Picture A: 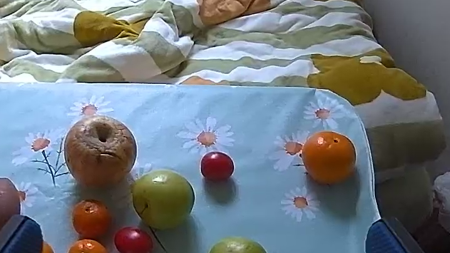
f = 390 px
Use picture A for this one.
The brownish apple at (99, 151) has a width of 68 mm.
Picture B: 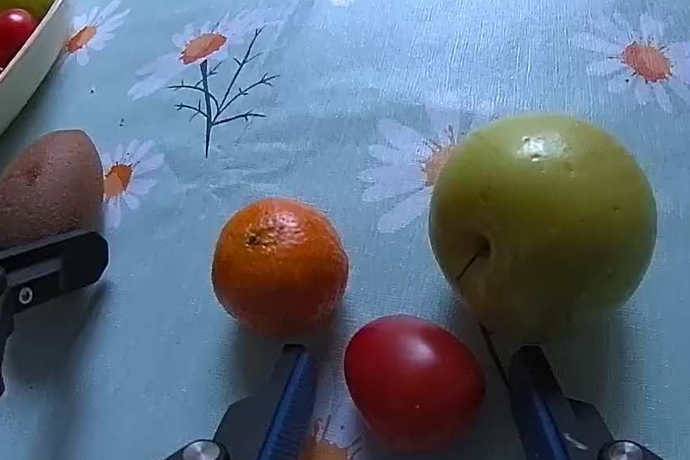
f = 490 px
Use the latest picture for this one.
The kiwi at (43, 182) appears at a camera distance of 127 mm.
